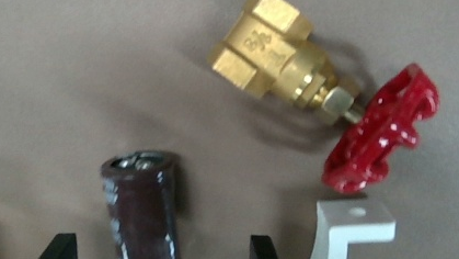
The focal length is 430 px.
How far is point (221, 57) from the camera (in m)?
0.156
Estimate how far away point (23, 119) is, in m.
0.183
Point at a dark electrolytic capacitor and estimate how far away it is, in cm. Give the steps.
Pixel: (137, 179)
Edges: (114, 237), (175, 232)
Apparent span = sqrt((175 - 114)^2 + (237 - 232)^2) = 61 px
Actual span: about 2.4 cm
Depth = focal length * actual span / apparent span = 430 * 2.4 / 61 = 16.9 cm
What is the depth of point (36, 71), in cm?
17.9
